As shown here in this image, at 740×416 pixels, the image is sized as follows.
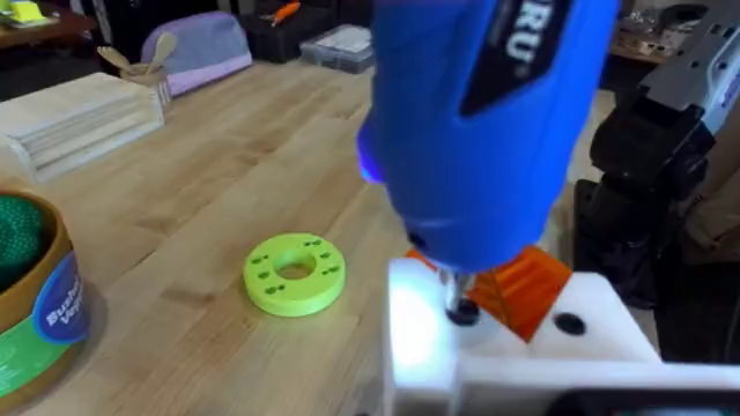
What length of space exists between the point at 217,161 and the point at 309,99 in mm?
226

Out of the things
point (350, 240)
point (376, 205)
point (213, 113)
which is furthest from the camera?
point (213, 113)

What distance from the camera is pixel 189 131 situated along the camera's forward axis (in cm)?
58.9

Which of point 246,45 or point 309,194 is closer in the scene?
point 309,194

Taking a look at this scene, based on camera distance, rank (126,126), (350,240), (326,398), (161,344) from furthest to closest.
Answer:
(126,126), (350,240), (161,344), (326,398)

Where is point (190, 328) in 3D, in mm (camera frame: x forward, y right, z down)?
(335, -141, 93)

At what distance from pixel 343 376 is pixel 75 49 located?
11.379 feet

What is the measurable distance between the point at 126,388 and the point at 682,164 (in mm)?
474

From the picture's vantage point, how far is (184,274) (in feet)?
1.248

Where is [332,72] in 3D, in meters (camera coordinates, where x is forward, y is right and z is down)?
(0.809, -0.066, -0.269)

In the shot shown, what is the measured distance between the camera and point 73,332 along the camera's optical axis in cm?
29.0

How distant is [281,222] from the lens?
1.463 feet

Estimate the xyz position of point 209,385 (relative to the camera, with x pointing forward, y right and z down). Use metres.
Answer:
(0.300, -0.112, 0.123)

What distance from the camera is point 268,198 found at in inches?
18.83

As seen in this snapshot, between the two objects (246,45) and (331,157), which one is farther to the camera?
(246,45)

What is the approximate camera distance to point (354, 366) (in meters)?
0.317

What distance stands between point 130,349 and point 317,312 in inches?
5.63

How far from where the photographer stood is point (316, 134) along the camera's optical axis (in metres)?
0.607

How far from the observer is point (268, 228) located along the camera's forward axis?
17.25 inches

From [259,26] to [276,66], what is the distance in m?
0.081

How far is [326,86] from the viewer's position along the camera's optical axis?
2.462ft

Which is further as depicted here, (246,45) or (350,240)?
(246,45)

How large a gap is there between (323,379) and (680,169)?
34.6cm
